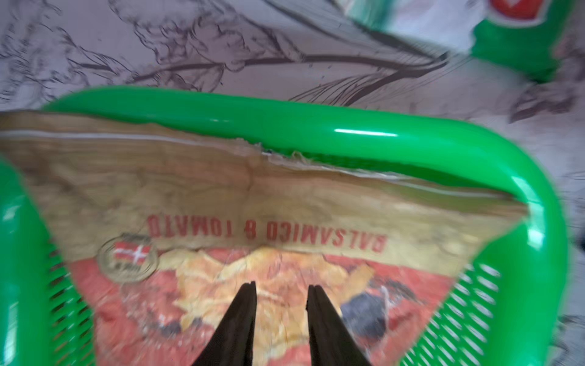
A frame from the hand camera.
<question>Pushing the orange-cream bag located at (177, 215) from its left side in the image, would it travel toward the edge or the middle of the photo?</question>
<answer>The middle.</answer>
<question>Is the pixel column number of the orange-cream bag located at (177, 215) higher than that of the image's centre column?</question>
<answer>No.</answer>
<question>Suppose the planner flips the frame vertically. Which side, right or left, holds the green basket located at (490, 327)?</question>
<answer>Right.</answer>
